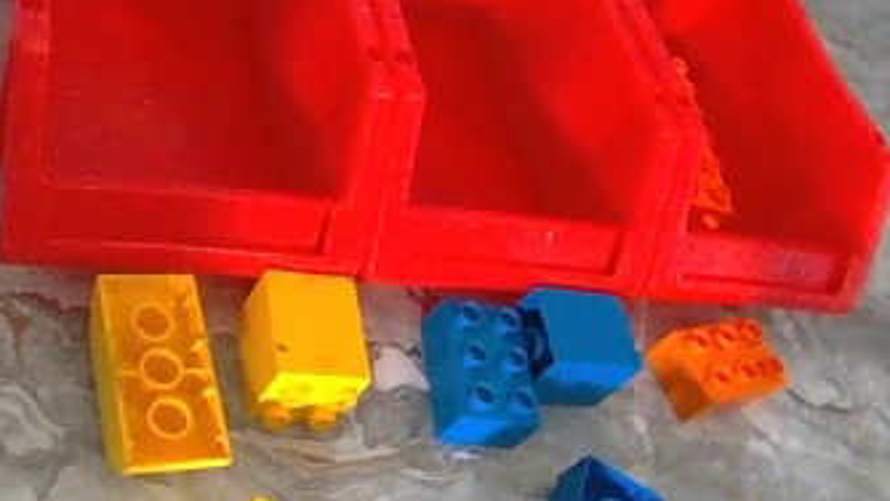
Q: I want a half-size crop that includes the yellow brick @ (166,425). Which half do I discard, left or right?
A: right
Q: If the image were mistakenly rotated 180 degrees, which side of centre would the yellow brick @ (166,425) land on, right or left?
A: right
